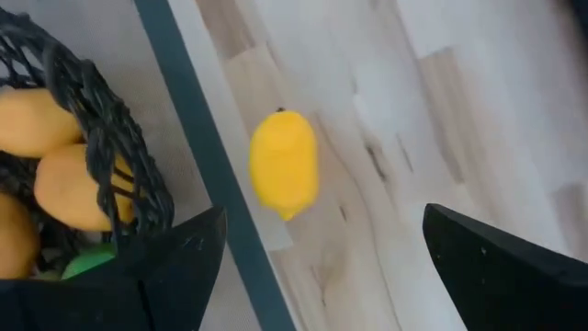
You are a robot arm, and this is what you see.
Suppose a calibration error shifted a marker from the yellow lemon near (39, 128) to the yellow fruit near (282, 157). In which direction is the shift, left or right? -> right
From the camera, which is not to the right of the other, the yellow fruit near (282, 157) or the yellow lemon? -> the yellow lemon
